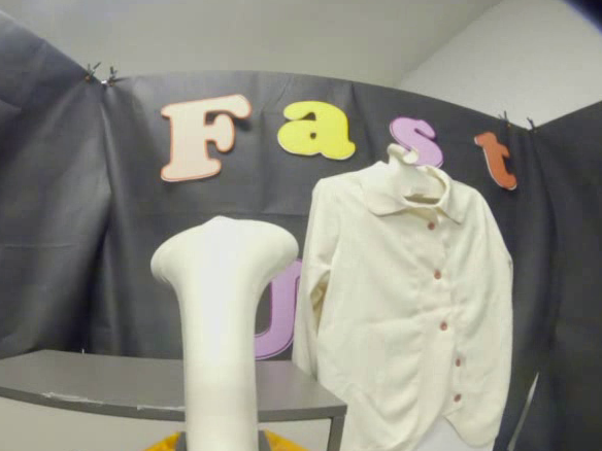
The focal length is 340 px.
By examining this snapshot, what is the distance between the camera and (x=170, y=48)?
2037 mm

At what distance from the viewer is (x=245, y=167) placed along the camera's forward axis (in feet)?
3.06

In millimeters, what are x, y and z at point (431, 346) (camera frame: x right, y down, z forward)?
(234, 221, 517)

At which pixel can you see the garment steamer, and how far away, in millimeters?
(221, 368), 129 millimeters

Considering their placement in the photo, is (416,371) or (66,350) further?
(66,350)

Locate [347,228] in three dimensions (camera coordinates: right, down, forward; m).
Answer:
(0.081, 0.003, 0.578)

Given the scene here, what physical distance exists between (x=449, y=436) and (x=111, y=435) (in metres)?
0.56

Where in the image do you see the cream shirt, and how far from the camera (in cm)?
[416,318], 53.4 cm

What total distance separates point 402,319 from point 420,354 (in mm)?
77

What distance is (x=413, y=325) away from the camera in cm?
52.7

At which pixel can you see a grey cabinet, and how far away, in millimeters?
(44,420), 239 millimeters

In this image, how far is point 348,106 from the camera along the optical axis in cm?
110.5

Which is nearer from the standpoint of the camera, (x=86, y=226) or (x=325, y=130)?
(x=86, y=226)

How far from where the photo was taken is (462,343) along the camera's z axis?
1.754 feet

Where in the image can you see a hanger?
(416,174)

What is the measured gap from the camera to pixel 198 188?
2.909ft

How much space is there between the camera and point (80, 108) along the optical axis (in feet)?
2.59

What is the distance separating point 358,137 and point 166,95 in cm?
62.7

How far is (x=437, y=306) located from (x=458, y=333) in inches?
2.82

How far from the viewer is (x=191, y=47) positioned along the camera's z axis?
6.812 ft

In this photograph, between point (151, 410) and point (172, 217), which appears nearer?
point (151, 410)
